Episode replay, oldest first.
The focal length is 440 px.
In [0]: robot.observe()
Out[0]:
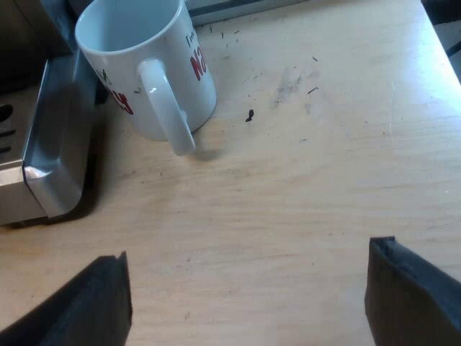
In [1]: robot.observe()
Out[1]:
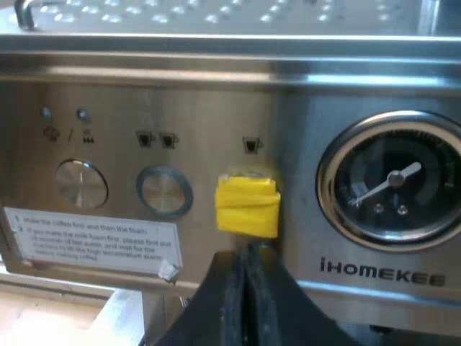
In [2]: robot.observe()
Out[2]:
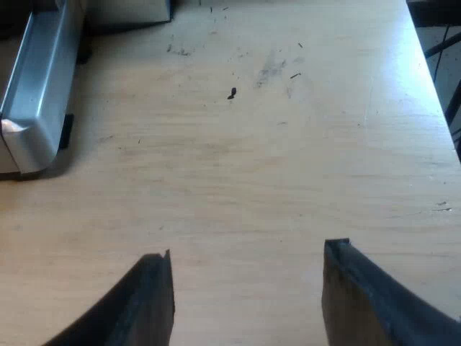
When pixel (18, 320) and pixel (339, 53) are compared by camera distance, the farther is pixel (339, 53).
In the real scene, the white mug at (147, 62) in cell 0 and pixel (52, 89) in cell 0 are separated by 3.9 inches, point to point.
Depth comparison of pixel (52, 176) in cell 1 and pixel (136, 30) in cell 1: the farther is pixel (52, 176) in cell 1.
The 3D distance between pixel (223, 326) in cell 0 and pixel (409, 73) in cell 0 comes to 9.3 inches.
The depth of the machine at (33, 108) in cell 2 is 12.1 inches.
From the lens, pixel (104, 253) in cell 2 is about 11.9 inches away.
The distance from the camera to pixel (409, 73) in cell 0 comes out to 13.6 inches.
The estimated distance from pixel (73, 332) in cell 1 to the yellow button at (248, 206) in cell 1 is 15.2 inches.
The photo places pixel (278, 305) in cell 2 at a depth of 10.7 inches.
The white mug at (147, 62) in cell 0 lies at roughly 11.7 inches from the camera.
